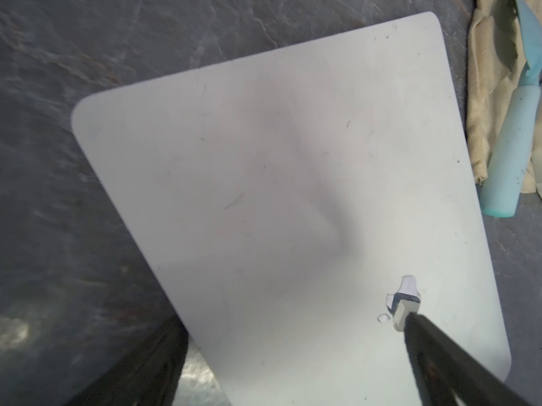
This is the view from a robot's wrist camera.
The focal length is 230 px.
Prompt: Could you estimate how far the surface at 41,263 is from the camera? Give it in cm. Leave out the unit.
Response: 8.6

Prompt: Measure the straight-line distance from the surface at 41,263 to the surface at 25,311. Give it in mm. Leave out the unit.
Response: 15

